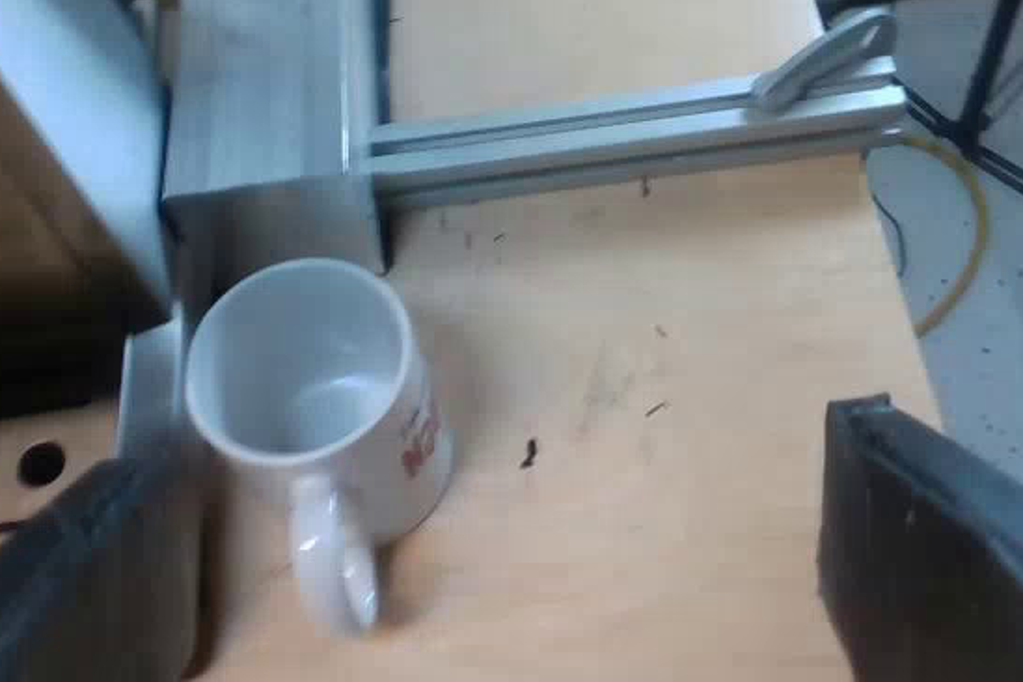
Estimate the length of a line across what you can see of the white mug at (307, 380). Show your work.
True size: about 11.8 cm
Opposite edges: (244, 282), (406, 532)
Size in pixels = sqrt((406 - 244)^2 + (532 - 282)^2) = 298 px
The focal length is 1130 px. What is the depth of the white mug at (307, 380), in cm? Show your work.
Depth = focal length * true size / size in pixels = 1130 * 11.8 / 298 = 44.7 cm
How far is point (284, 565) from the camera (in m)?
0.455
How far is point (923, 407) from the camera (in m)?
0.453
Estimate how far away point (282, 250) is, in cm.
50.2
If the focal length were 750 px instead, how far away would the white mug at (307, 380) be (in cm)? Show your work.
Depth = focal length * true size / size in pixels = 750 * 11.8 / 298 = 29.7 cm
